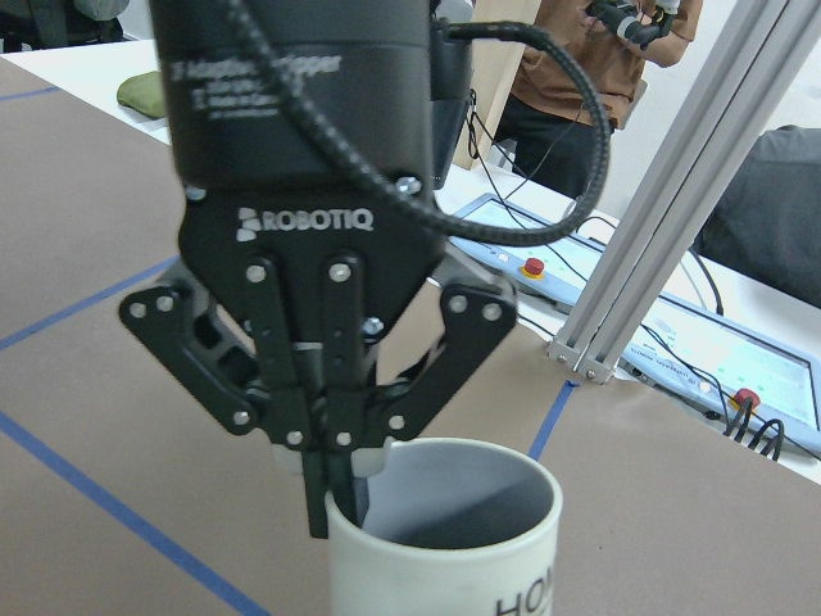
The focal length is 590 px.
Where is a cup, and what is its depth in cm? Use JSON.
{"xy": [454, 539], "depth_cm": 24.8}
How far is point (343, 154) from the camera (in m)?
0.149
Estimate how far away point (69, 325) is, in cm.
49.8
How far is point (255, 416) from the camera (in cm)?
19.7
